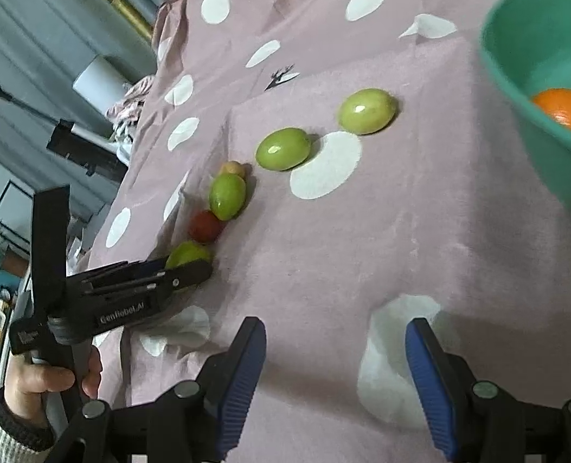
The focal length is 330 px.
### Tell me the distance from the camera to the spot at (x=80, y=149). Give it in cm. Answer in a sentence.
From the viewpoint of this photo, the spot at (x=80, y=149) is 123.9 cm away.

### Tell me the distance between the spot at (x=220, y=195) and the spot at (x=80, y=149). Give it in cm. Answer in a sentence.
The Euclidean distance from the spot at (x=220, y=195) to the spot at (x=80, y=149) measures 131.4 cm.

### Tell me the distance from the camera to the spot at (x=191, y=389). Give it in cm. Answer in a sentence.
The estimated depth of the spot at (x=191, y=389) from the camera is 7.9 cm.

